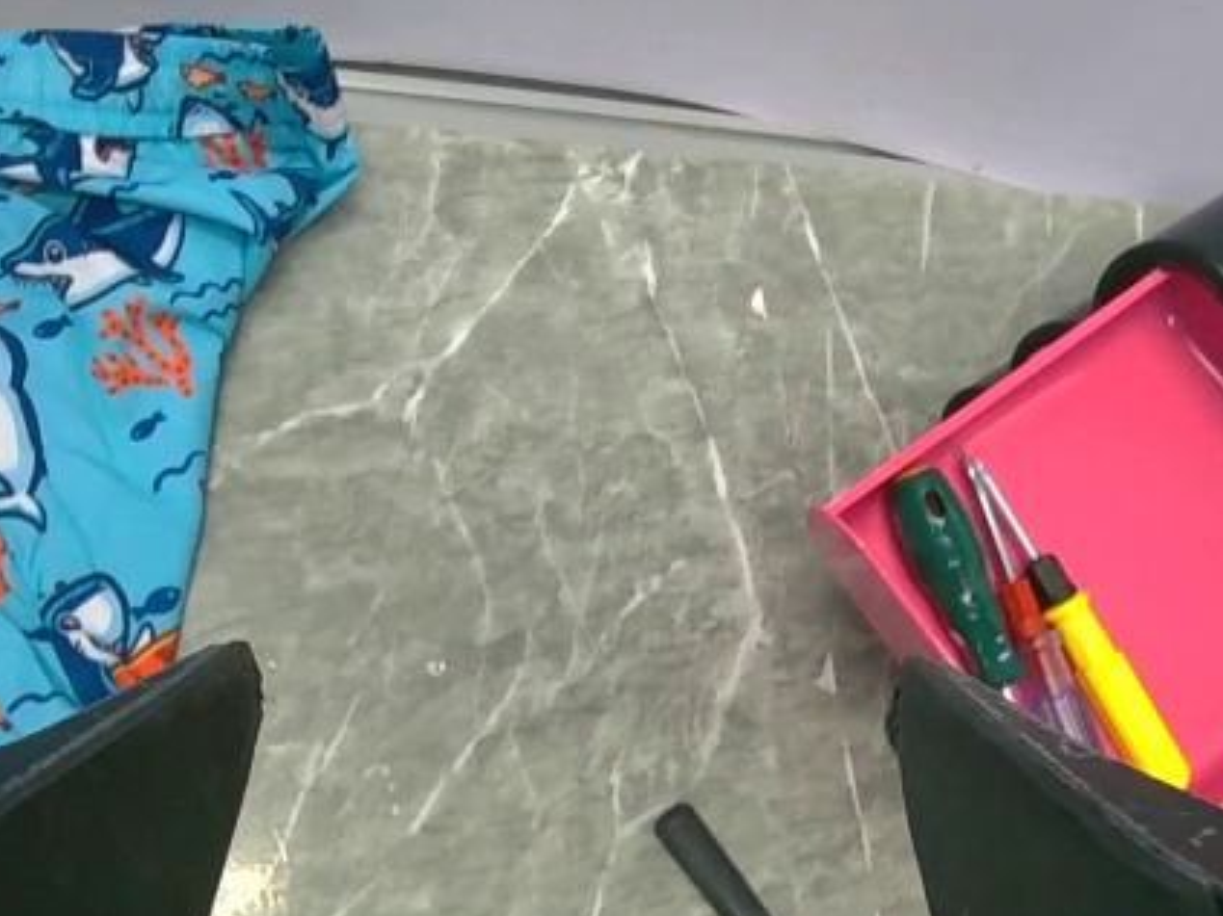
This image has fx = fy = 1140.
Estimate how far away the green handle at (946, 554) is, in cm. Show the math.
Real size ≈ 8.5 cm
Opposite edges: (911, 472), (1002, 685)
Size in the image = √((1002 − 911)² + (685 − 472)²) = 232 px
Distance from the camera = focal length × real size / size in the image = 1140 × 8.5 / 232 = 41.8 cm
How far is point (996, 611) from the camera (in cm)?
41.9
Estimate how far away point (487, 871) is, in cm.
44.1
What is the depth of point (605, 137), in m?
0.59
